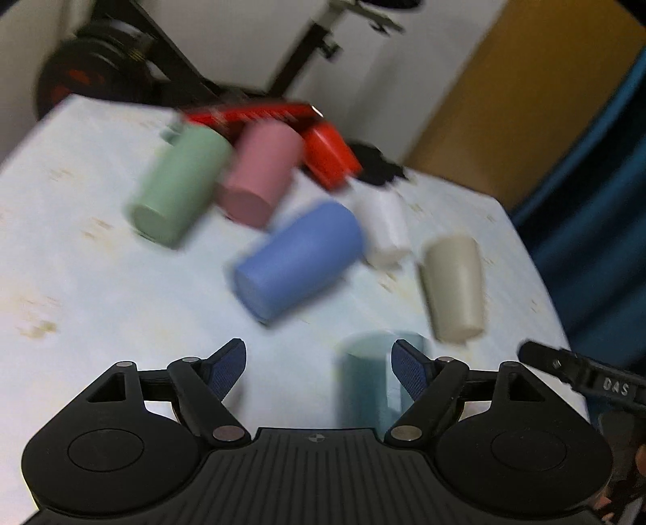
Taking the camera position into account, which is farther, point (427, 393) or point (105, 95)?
point (105, 95)

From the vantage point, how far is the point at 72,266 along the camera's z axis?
0.697 ft

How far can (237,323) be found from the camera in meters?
0.24

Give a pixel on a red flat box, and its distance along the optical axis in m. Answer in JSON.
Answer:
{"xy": [250, 115], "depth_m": 0.309}

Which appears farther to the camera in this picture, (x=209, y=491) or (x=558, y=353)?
(x=558, y=353)

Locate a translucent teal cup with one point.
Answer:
(367,380)

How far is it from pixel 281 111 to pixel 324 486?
377 mm

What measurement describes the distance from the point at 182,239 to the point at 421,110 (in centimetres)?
53.3

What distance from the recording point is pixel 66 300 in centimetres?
19.5

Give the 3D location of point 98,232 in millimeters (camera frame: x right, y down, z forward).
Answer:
(-224, -41, 241)

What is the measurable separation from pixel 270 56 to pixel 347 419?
105.2 centimetres

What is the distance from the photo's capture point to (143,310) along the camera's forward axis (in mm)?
220

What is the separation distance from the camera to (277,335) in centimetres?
24.1

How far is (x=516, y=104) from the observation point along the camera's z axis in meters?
0.40

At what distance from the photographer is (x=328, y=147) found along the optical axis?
0.34 meters

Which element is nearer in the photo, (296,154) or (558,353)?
(558,353)

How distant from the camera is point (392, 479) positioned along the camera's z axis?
0.05 m

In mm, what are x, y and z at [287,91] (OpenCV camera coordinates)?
(-86, -475, 683)

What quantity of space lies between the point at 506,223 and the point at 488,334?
322mm
